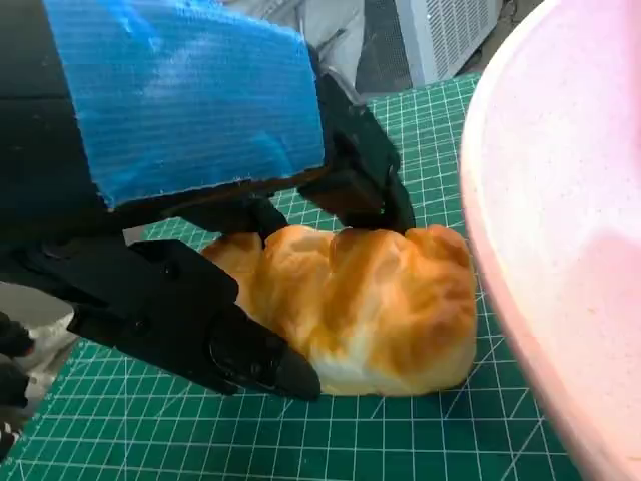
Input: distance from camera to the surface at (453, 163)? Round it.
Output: 21 cm
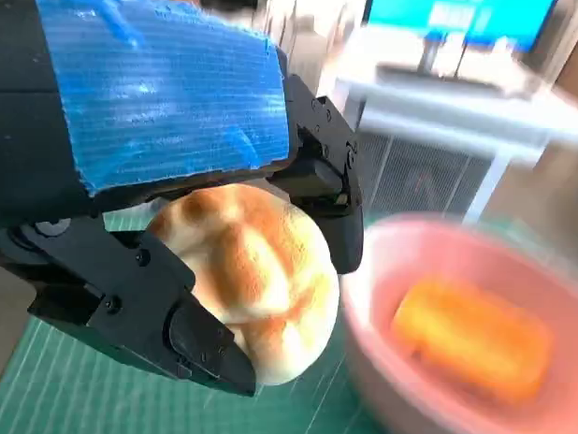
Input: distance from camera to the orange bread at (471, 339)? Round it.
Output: 29 cm
